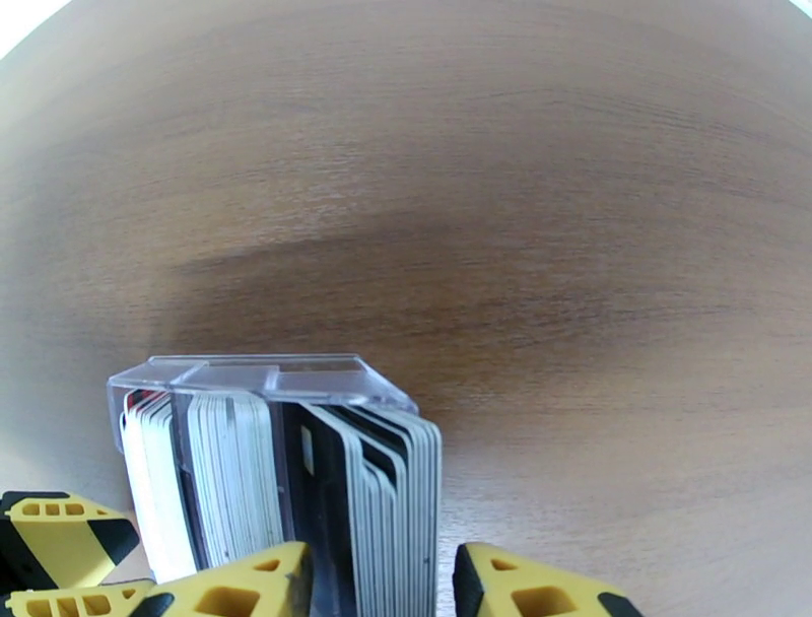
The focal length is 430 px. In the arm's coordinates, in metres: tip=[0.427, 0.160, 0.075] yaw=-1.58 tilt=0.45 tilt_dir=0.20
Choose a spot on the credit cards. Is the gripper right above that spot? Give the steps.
Credit cards: pixel (355, 486)
Going straight down, the gripper lands at: (408, 548)
Offset right in the picture ≈ -0.010 m
Offset up in the picture ≈ 0.020 m
Picture right, in the arm's axes = (cos(yaw), sin(yaw)) = (cos(-1.58), sin(-1.58)) = (-0.009, -1.000)
Picture up, in the arm's axes = (-sin(yaw), cos(yaw)) = (1.000, -0.009)
Move = offset right × picture right + offset up × picture up = -0.010 × (-0.009, -1.000) + 0.020 × (1.000, -0.009) = (0.020, 0.010) m
New position = tip + move = (0.427, 0.160) + (0.020, 0.010) = (0.447, 0.170) m
Length of the move = √(0.020² + 0.010²) = 0.022 m
Lined up (within 0.02 m)? 0.022 ≥ 0.02, so no
